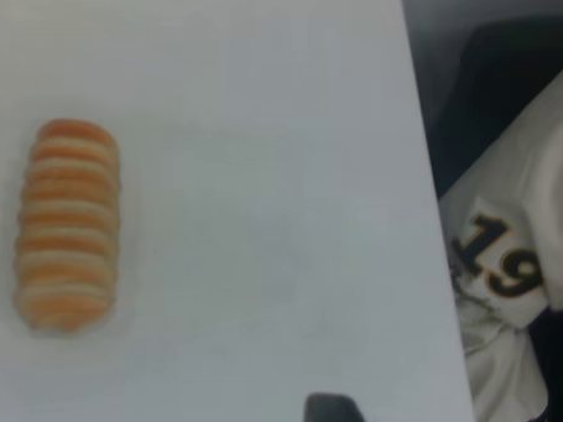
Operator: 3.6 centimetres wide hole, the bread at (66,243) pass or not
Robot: No.
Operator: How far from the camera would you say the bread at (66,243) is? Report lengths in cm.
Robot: It's 45.2 centimetres away.
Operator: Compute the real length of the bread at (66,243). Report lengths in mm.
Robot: 139 millimetres end to end.
